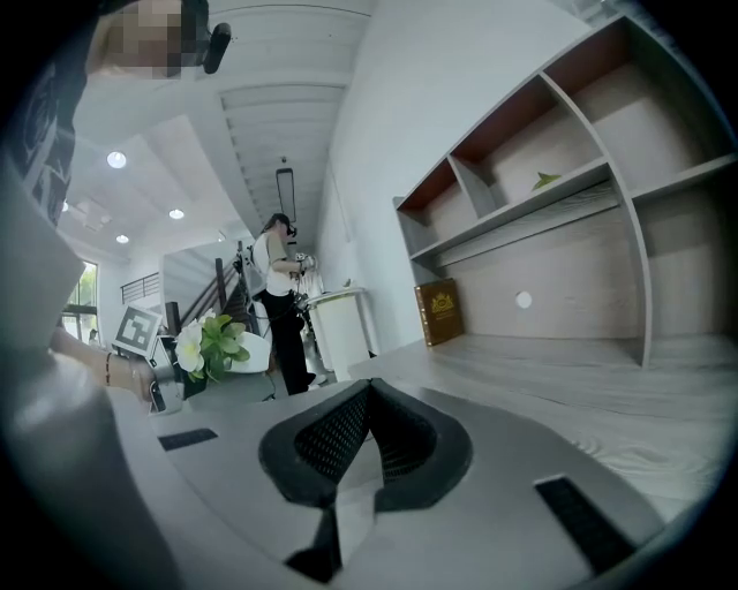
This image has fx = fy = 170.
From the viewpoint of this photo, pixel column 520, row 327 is 41.8cm away.
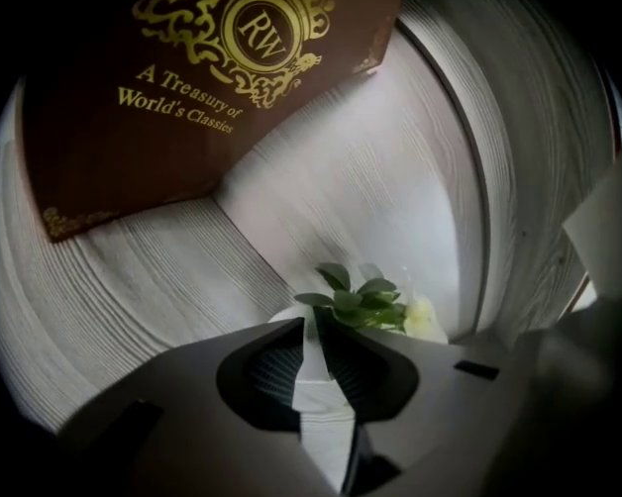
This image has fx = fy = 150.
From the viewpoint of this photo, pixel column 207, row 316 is 10.0cm away.
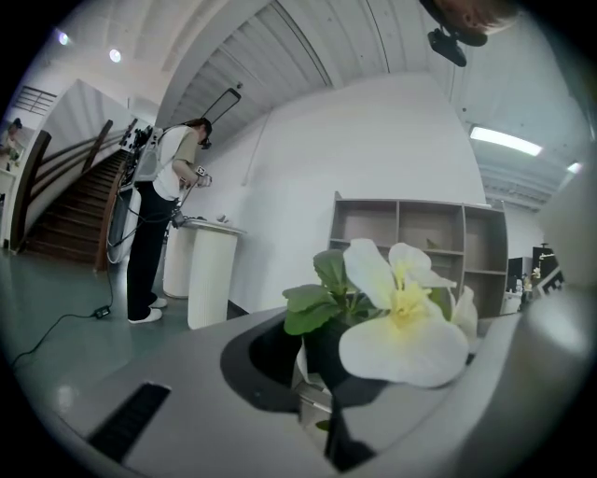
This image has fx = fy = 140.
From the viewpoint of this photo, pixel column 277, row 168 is 121.3cm away.
